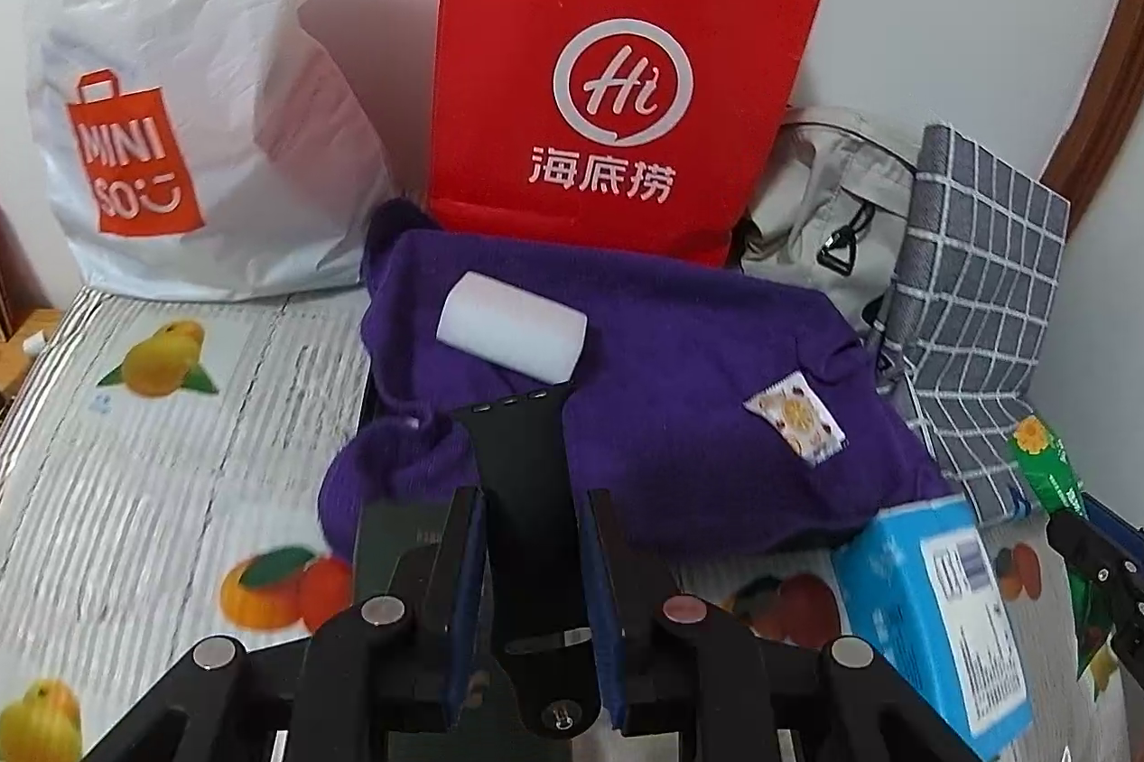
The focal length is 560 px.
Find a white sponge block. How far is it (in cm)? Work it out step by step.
Pixel: (510, 329)
Edges: (445, 302), (581, 354)
Apparent size = sqrt((581 - 445)**2 + (354 - 302)**2) = 146 px
True size ~ 8.3 cm
Depth = focal length * true size / apparent size = 560 * 8.3 / 146 = 31.8 cm
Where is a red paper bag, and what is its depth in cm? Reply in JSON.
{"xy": [612, 62], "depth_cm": 29.0}
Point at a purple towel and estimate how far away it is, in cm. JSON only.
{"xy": [630, 387], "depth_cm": 34.3}
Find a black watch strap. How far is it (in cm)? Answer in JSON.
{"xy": [526, 505], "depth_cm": 12.0}
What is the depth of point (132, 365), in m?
0.29
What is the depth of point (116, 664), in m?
0.18
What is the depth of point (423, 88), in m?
0.38
